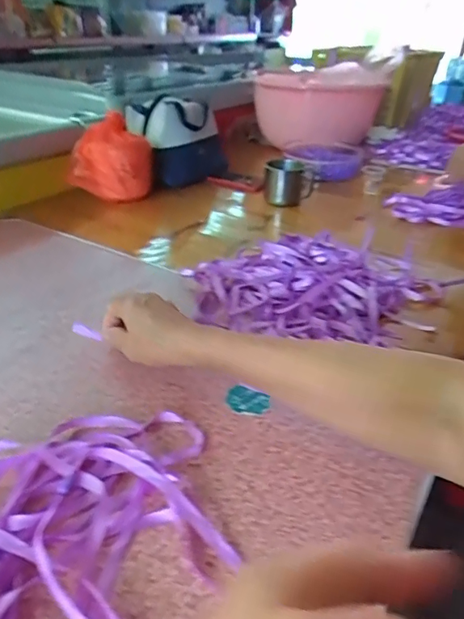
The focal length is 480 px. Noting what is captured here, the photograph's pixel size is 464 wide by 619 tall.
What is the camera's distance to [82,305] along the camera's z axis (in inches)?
24.29

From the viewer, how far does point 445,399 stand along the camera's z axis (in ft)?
1.085

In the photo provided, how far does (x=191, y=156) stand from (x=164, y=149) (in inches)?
2.47

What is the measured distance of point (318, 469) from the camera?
0.408 m

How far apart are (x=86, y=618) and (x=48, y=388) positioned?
24.8 centimetres

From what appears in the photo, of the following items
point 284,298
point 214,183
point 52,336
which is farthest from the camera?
point 214,183

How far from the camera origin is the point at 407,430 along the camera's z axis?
1.111ft

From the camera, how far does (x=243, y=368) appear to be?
417 mm

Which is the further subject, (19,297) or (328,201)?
(328,201)

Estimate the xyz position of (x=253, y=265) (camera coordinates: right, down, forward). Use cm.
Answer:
(3.1, -6.3, 68.9)

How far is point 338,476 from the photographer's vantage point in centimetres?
40.4

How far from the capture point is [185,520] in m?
0.355

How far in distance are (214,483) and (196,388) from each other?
4.54 inches

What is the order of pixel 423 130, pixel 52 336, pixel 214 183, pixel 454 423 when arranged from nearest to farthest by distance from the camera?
pixel 454 423, pixel 52 336, pixel 214 183, pixel 423 130

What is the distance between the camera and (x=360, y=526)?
1.194 ft

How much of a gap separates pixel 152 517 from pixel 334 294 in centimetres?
35.8

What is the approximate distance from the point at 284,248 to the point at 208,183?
451mm

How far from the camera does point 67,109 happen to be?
4.146 ft

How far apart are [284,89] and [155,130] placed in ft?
1.321

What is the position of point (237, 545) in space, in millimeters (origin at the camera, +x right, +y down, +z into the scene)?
(4, 173, 351)

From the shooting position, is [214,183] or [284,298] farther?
[214,183]

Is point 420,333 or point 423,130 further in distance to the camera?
point 423,130

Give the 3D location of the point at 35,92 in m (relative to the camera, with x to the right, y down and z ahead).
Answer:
(-0.523, -0.577, 1.272)
